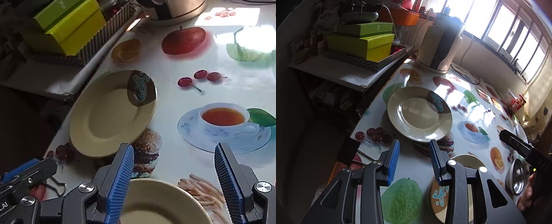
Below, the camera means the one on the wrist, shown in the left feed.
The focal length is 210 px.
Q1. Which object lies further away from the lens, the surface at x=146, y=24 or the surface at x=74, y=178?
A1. surface at x=146, y=24

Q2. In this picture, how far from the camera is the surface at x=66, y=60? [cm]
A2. 46.5

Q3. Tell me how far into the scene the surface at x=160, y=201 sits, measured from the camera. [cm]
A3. 19.1

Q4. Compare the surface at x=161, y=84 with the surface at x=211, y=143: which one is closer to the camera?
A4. surface at x=211, y=143

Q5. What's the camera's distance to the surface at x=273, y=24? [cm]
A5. 26.9

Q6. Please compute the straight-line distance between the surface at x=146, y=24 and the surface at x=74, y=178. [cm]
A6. 35.3

